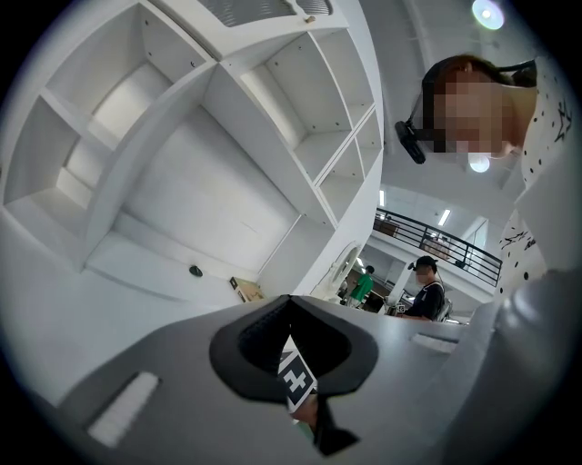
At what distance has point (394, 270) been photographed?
156.44 inches

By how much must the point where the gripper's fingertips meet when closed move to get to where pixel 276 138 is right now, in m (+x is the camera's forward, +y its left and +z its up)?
(0.178, 0.040, 0.267)

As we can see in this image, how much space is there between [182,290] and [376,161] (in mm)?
1059

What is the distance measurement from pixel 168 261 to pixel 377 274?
20.753 feet

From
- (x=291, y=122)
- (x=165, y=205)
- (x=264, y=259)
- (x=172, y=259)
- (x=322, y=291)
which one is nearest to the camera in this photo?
(x=165, y=205)

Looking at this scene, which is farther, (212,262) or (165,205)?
(212,262)

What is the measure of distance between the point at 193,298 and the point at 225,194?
1.221 feet

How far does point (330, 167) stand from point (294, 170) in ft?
0.473

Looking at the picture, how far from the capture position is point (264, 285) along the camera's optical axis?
2.257ft

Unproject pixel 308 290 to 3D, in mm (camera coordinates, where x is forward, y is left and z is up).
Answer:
(1289, -182, -613)

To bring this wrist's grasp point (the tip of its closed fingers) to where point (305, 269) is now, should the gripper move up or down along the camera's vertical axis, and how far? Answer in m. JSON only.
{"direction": "down", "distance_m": 0.135}

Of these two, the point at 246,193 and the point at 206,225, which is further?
the point at 246,193

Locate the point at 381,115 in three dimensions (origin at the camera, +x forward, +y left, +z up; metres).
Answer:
(1.046, -0.968, 1.207)

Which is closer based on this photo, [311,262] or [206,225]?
[206,225]

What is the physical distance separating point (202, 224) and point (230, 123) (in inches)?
14.32

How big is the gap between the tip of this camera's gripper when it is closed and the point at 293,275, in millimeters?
547

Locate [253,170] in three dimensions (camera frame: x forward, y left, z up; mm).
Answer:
(521, 151, 238)

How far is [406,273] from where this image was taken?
9.256 ft

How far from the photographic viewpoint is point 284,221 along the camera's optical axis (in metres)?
0.735

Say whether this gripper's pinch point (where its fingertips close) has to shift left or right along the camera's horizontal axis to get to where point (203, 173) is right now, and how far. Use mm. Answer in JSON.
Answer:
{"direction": "left", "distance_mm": 307}

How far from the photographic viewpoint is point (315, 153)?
0.488 m

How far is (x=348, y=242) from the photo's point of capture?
1.517 m

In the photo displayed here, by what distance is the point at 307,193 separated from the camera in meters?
0.473

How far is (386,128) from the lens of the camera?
3260 millimetres

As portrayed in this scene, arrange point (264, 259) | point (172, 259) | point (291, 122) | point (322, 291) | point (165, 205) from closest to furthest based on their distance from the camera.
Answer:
point (165, 205)
point (172, 259)
point (291, 122)
point (264, 259)
point (322, 291)

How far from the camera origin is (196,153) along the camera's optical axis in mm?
367

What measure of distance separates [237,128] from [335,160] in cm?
33.4
